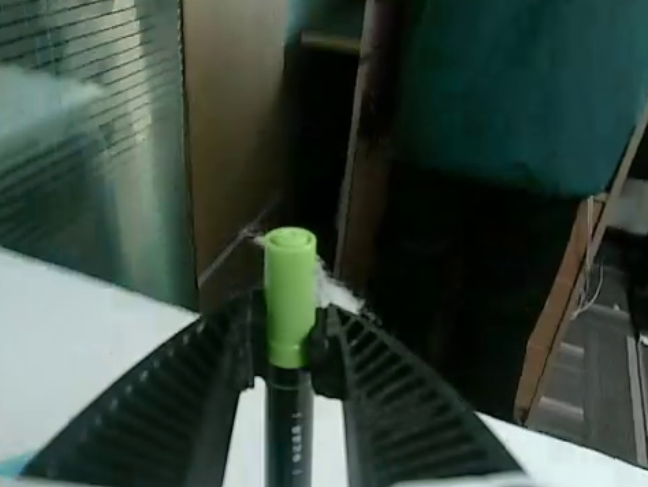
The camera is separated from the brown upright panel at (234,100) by 133.0 centimeters.
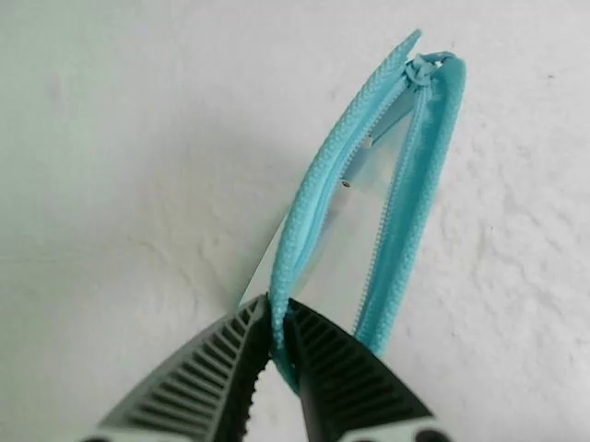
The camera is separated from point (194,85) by 35.4 centimeters.
